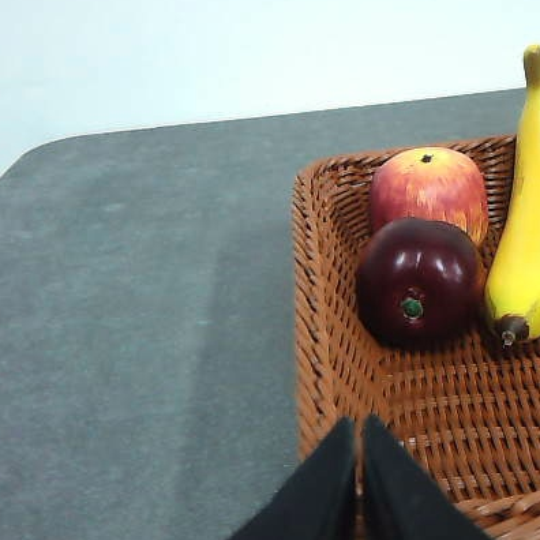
- the dark purple-maroon fruit at 420,274 camera range: 29.0 cm
- range to the banana at 529,274: 29.7 cm
- breadth of the dark purple-maroon fruit at 420,274: 6.2 cm
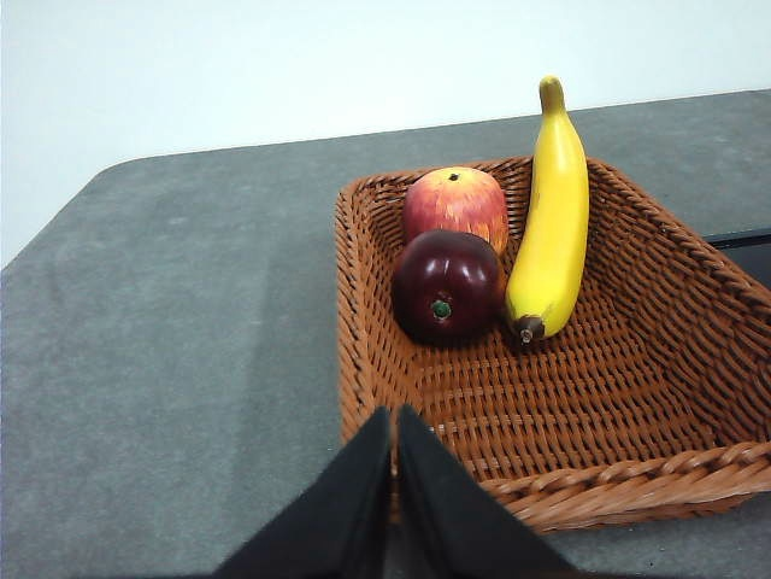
- the banana at 545,280 camera range: 29.6 cm
- range to the dark purple-maroon fruit at 448,288: 29.0 cm
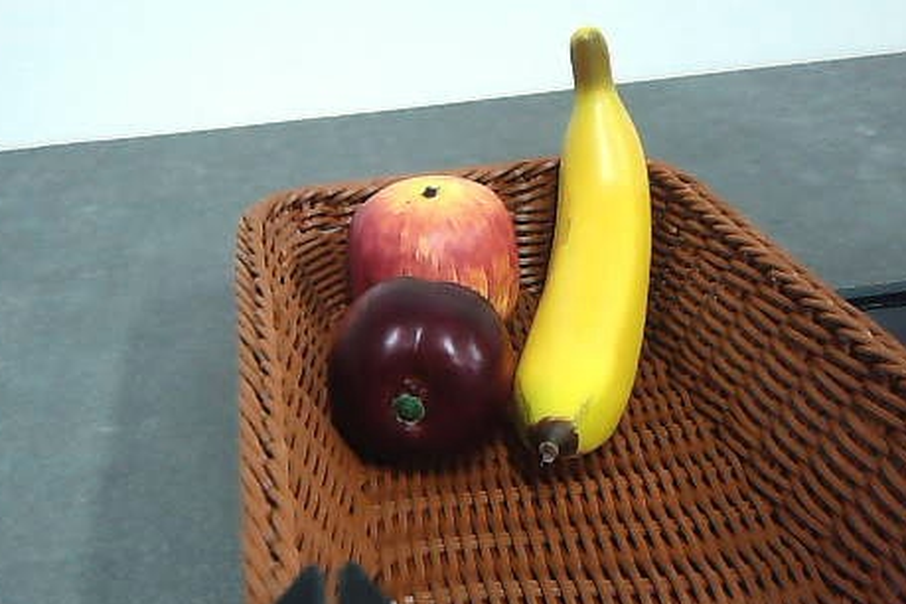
- the wicker basket at 723,583 camera range: 26.6 cm
- range to the dark purple-maroon fruit at 421,374: 29.1 cm
